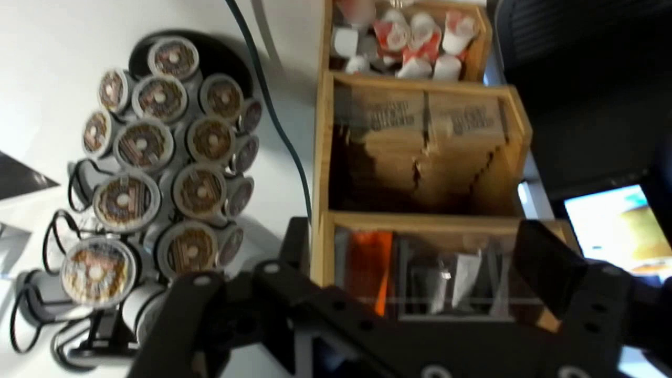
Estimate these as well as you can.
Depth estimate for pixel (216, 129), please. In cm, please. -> 38.8
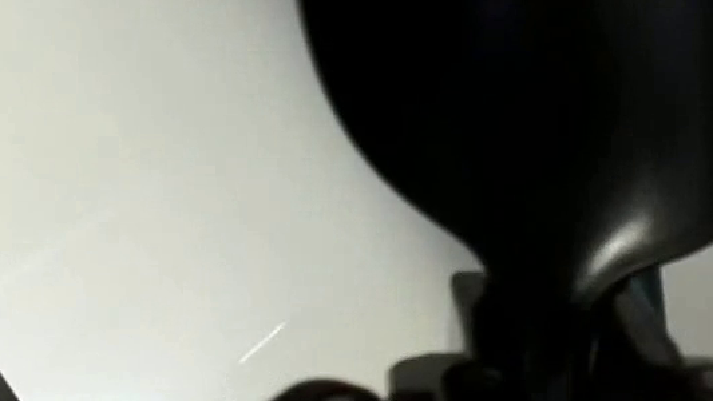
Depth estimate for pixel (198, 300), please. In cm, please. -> 43.9
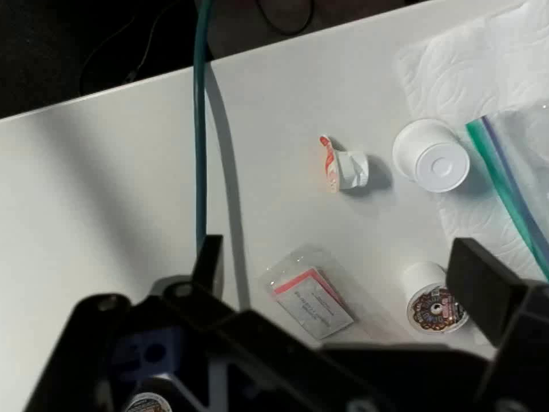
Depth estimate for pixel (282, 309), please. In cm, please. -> 39.7
